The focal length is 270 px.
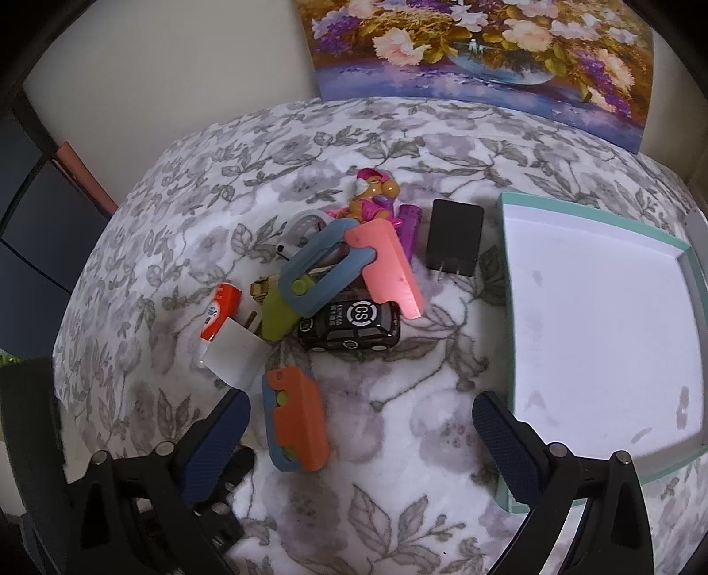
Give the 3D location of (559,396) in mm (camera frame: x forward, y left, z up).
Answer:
(145, -139, -59)

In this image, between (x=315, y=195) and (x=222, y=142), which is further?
(x=222, y=142)

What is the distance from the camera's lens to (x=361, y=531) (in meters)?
0.137

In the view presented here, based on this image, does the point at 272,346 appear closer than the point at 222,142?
Yes

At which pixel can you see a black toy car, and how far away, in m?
(350, 325), 0.171 m

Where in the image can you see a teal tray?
[605, 331]

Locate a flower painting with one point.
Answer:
(482, 49)

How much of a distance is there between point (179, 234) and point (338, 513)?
1.140 ft

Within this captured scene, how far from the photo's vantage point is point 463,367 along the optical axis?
0.563 feet

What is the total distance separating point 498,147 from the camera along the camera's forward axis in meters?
0.249

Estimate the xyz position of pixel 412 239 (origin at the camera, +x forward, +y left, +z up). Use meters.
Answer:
(0.213, -0.044, 0.058)

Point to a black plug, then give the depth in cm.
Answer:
(454, 243), 18.2 cm

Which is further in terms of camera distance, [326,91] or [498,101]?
[326,91]

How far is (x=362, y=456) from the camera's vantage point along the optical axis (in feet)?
0.528

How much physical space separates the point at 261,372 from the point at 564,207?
0.291 metres

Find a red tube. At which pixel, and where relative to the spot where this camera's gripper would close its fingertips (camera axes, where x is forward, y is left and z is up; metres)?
(219, 312), offset (0.078, 0.117, 0.036)

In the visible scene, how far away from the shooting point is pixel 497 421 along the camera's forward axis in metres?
0.084

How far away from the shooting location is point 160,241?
305mm

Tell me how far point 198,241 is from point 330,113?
287 millimetres

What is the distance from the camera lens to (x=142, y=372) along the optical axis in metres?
0.224

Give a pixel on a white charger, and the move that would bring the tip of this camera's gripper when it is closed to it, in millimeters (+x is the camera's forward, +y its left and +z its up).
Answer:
(235, 354), offset (51, 90, 6)

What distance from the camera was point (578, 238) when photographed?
0.186 metres

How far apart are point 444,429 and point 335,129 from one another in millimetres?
385
